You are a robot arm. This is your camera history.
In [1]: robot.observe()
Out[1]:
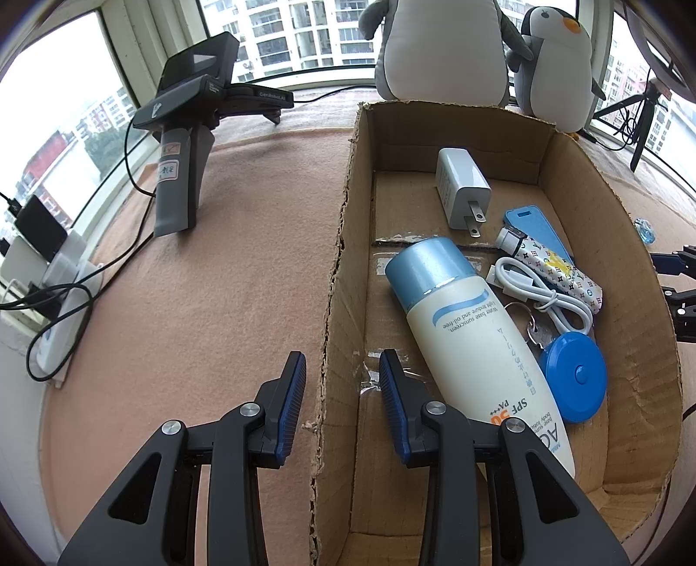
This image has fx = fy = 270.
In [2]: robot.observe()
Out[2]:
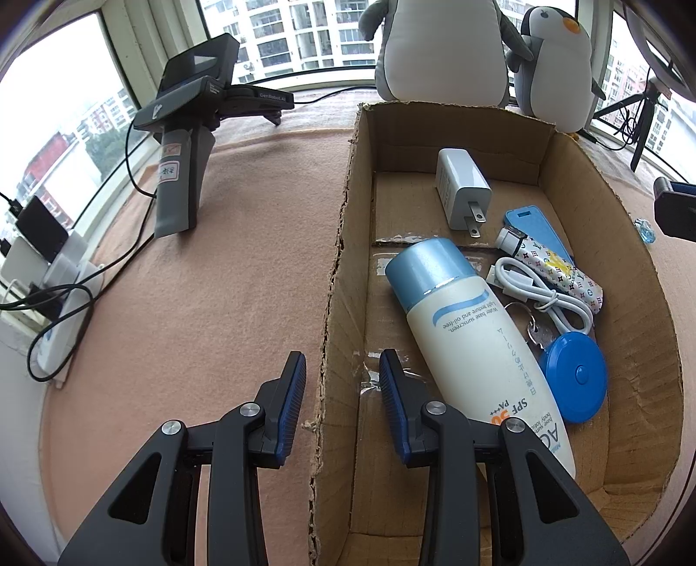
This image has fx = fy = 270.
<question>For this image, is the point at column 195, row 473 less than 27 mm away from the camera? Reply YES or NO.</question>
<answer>NO</answer>
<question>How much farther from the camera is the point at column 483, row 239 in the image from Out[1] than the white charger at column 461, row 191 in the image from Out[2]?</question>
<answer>22 mm</answer>
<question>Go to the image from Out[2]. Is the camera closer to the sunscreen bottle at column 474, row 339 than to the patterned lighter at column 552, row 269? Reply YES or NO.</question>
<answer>YES</answer>
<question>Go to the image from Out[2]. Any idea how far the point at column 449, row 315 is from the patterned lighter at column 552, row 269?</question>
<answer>82 mm</answer>
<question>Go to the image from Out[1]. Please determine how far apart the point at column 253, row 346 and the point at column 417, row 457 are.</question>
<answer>108 mm</answer>
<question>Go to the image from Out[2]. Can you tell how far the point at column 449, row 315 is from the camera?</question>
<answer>105 mm</answer>
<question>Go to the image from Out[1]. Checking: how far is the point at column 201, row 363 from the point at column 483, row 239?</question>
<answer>194 mm</answer>
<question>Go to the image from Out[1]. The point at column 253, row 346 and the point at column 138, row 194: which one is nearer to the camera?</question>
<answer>The point at column 253, row 346</answer>
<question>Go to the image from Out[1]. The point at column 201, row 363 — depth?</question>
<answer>140 mm</answer>
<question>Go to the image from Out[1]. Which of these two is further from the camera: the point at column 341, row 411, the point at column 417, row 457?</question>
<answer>The point at column 341, row 411</answer>
